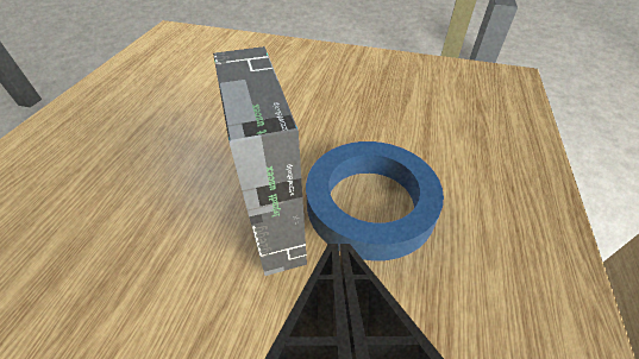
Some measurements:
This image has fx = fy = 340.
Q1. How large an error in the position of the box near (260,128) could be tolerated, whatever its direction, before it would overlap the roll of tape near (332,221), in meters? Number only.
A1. 0.013

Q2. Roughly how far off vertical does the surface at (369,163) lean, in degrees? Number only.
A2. 0

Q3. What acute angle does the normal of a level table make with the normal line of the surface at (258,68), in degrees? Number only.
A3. 0

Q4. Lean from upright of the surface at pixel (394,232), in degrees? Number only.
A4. 90

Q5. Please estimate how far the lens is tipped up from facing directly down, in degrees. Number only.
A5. 43

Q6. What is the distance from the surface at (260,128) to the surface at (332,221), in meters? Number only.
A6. 0.116

